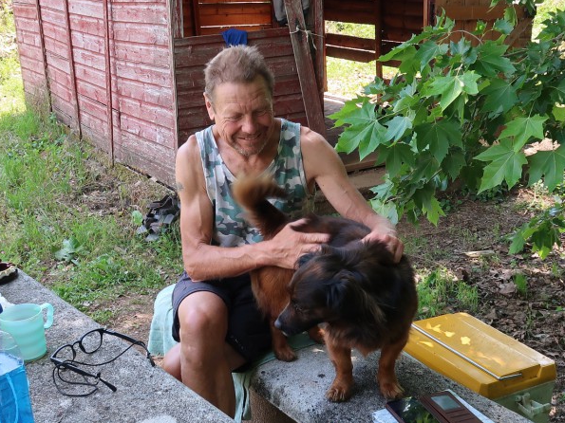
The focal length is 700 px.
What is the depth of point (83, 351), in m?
2.289
